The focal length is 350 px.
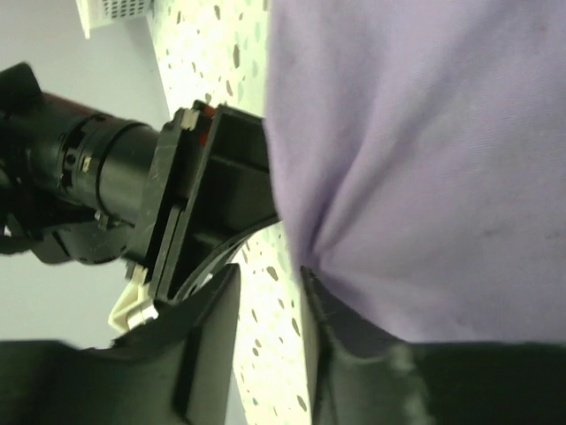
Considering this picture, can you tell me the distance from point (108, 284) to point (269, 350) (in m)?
0.282

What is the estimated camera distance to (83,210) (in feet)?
0.741

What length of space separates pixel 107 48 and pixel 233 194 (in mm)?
580

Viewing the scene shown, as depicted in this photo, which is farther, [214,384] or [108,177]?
[108,177]

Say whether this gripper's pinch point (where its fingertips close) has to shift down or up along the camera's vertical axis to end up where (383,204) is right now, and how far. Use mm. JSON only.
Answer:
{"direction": "up", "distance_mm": 29}

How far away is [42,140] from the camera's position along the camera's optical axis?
185 mm

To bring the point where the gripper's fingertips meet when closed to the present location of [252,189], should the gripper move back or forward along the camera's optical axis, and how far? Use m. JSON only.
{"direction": "forward", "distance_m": 0.023}

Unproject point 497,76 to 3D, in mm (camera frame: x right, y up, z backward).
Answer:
(63, 42, -104)

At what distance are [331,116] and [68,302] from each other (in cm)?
51.1

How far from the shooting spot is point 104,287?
1.707 feet

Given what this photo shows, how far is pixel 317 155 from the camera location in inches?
5.87

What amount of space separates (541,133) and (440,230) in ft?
0.149

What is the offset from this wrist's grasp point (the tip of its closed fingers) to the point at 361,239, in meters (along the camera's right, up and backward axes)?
(0.039, 0.014, -0.001)

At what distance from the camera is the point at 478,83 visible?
0.108 meters

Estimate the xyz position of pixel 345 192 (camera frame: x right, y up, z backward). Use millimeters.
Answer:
(24, 10, -148)

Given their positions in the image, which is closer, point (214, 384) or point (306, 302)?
point (214, 384)

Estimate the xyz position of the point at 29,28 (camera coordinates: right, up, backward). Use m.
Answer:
(-0.409, 0.294, -0.538)

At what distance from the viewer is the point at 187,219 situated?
16.5 centimetres

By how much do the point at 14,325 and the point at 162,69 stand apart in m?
0.448

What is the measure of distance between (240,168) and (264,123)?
2.5 cm

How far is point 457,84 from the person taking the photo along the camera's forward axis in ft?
0.371

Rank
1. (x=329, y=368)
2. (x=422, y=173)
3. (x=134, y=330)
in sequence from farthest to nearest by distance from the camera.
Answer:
(x=422, y=173) → (x=134, y=330) → (x=329, y=368)

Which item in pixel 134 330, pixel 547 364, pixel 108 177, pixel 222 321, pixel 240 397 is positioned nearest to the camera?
pixel 547 364

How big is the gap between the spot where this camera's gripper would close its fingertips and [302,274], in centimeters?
2.3

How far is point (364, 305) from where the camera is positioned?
6.00 inches

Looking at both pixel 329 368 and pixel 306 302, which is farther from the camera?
pixel 306 302

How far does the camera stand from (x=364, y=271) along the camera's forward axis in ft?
0.491
